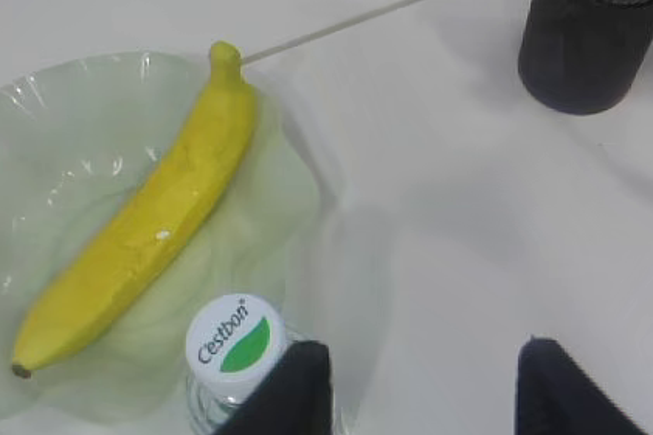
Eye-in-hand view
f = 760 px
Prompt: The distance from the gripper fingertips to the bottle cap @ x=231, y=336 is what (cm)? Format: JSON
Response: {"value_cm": 14.0}

